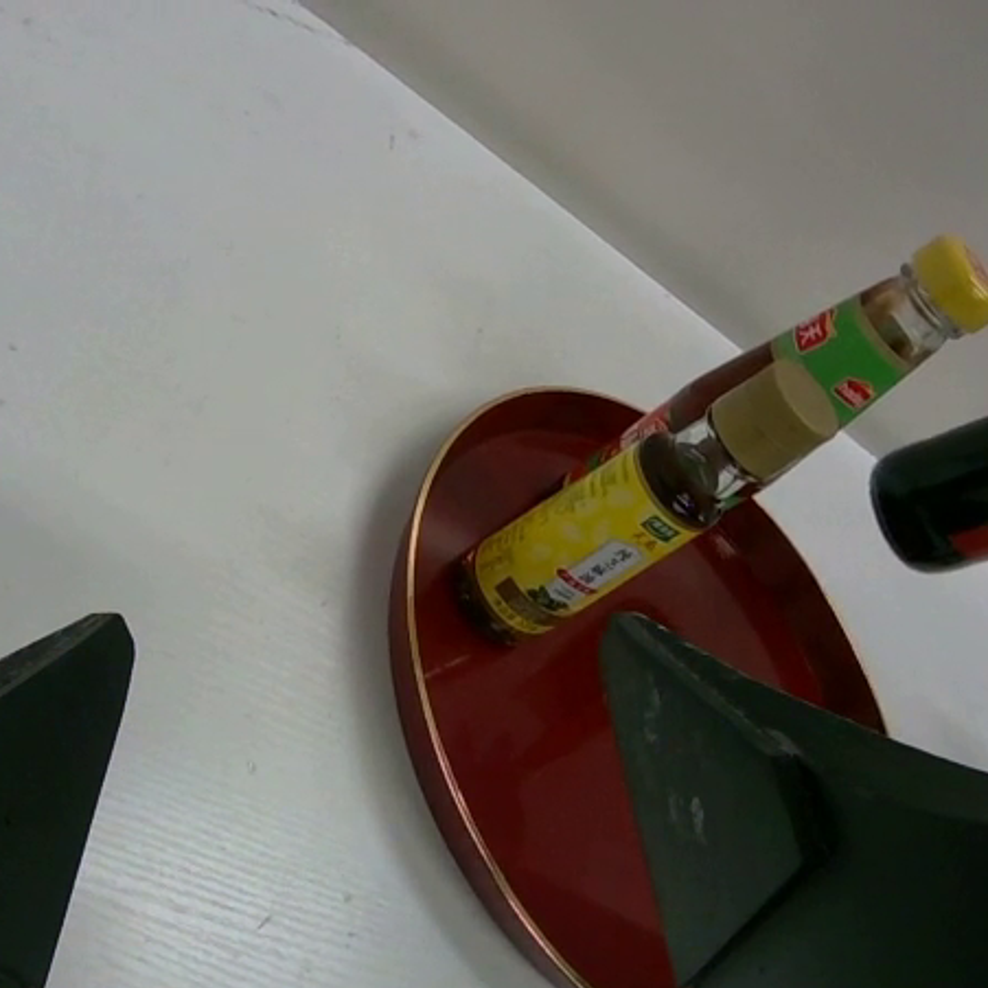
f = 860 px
Q: How long does the yellow-label bottle seen at (651,498) measure from end to end in cm?
A: Roughly 14.9 cm.
Q: Would you mind estimating how wide the yellow-label bottle seen at (651,498) is in cm?
A: Roughly 3.6 cm.
Q: Report the depth value at the yellow-label bottle seen at (651,498). Give it in cm.
A: Roughly 27.5 cm.
Q: How far away does the tray seen at (509,739) sit from the point where this was shot in cm?
A: Roughly 32.8 cm.
